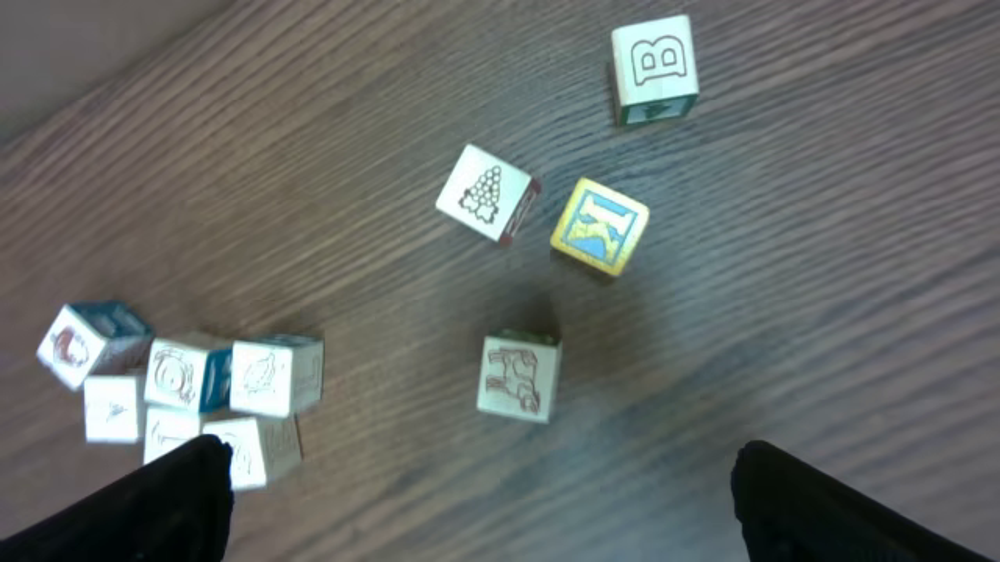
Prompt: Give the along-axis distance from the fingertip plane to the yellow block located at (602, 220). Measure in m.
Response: It's 0.118 m.

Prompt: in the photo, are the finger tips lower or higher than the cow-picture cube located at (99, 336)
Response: In the photo, the finger tips appear lower than the cow-picture cube located at (99, 336).

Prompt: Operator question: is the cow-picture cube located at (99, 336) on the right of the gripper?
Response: No

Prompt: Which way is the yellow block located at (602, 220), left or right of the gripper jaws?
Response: That's right.

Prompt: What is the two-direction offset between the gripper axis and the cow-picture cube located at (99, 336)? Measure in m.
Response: Move the gripper 0.196 m to the left and 0.057 m down.

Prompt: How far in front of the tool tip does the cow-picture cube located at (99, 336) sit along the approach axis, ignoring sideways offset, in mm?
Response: 139 mm.

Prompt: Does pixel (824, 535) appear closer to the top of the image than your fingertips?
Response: No.

